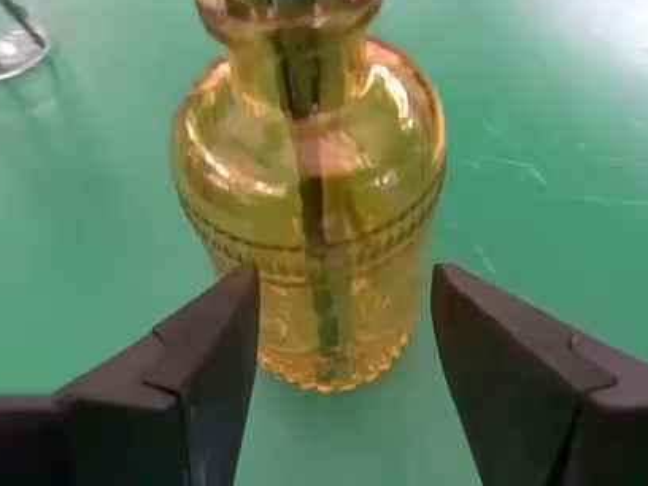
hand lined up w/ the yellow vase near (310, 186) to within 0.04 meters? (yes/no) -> yes
